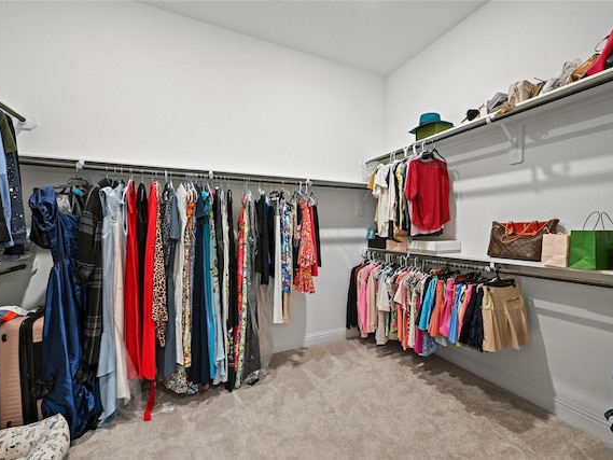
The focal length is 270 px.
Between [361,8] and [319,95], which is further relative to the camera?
[319,95]

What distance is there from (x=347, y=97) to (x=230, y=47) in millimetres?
1268

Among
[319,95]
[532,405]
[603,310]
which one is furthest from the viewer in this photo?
[319,95]

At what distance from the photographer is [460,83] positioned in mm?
2310

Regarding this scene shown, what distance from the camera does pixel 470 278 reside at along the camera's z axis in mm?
2046

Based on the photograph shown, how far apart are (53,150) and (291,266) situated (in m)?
1.90

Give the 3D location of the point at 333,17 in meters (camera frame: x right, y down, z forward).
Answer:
(0.23, -1.80, 2.27)

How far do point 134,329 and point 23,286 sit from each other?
2.72ft

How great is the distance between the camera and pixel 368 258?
2.99 meters

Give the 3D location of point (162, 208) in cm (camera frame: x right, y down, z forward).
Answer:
(-100, -15, 188)

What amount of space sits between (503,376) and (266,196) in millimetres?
2304

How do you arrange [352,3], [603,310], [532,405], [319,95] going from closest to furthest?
[603,310] → [532,405] → [352,3] → [319,95]

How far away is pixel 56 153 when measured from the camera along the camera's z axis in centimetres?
194

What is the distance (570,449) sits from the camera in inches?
56.2

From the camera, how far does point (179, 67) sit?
2259mm

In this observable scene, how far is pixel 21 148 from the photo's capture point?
186cm

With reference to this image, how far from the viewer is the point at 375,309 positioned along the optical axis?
2.57 meters

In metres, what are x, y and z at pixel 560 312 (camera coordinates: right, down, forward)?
(1.63, 0.53, 1.68)

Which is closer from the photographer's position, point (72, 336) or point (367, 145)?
point (72, 336)

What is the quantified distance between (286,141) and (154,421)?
2408mm

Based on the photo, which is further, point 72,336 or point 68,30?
point 68,30

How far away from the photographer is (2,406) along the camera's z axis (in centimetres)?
150

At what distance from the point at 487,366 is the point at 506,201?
4.26 feet
